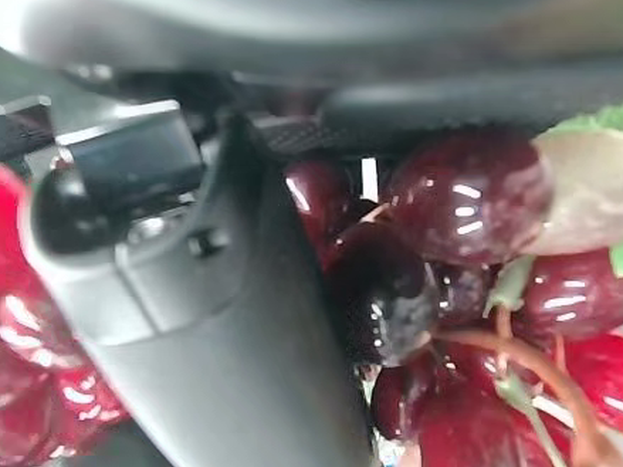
**How far does the camera sit from point (436, 20)?
[A] 44 mm
[B] 85 mm**
A

**What is the depth value of point (464, 210)?
[A] 67 mm
[B] 132 mm**
A

**distance from camera to point (602, 347)?
[A] 152 mm
[B] 93 mm**
B

